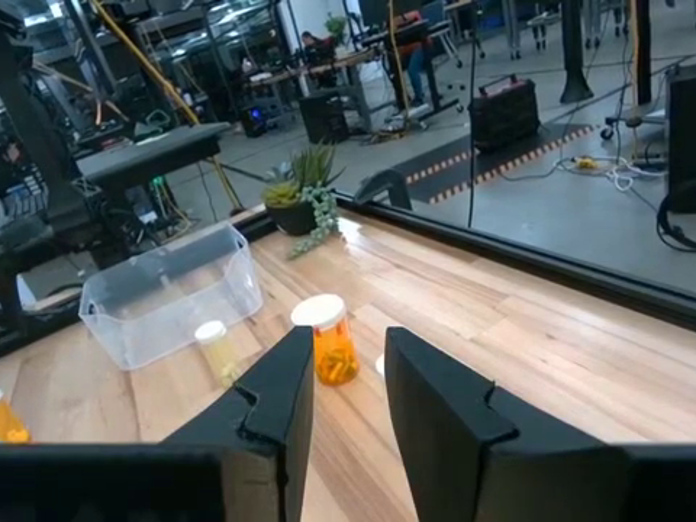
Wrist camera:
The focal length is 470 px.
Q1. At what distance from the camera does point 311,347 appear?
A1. around 0.09 m

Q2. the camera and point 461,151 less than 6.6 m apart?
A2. yes

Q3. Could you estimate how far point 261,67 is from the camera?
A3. around 4.47 m

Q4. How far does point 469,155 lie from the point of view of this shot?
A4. around 3.51 m

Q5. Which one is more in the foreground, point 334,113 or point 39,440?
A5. point 39,440

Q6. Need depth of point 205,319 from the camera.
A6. around 0.53 m

